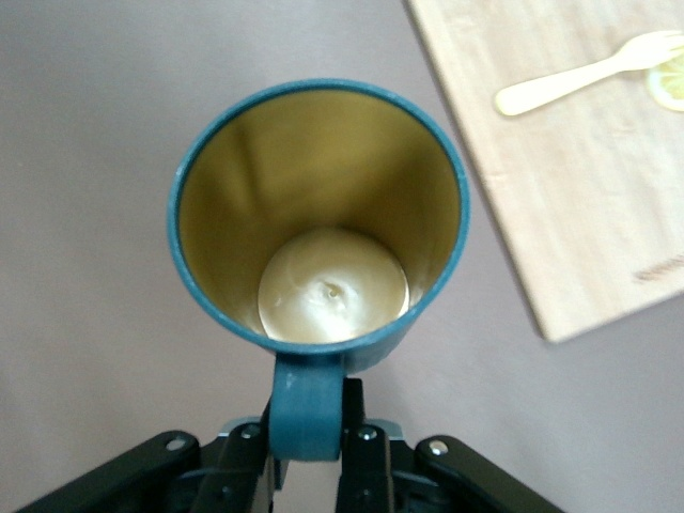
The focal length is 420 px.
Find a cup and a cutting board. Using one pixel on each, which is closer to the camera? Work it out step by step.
Cup: pixel (319, 203), depth ≈ 17.9 cm
Cutting board: pixel (580, 173), depth ≈ 34.3 cm
Compare the depths: 17.9 < 34.3
Answer: cup
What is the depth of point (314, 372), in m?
0.109
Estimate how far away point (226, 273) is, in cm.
15.2
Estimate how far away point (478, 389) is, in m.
0.358
